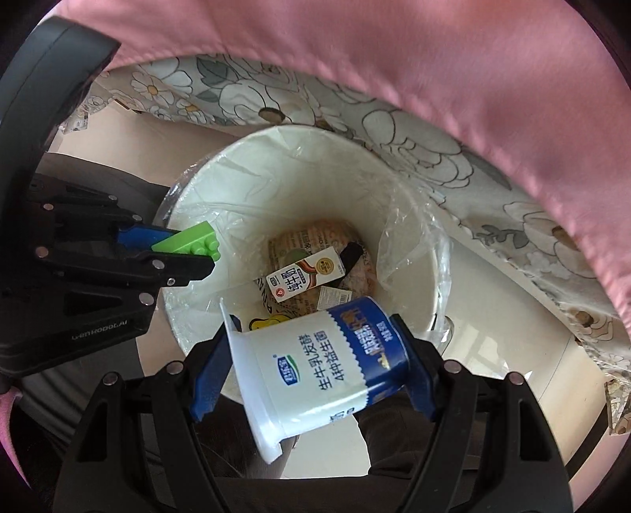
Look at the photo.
> Pick the nearer of the surface at 498,214 and the surface at 322,285.
The surface at 498,214
> Which is the far one, the surface at 228,167 or the surface at 440,225?
The surface at 228,167
> please estimate depth for the surface at 142,137
58.0 cm
> What's the camera's distance to the surface at 393,153?
13.4 cm
> Depth estimate for the surface at 401,408, please.
21.4 cm
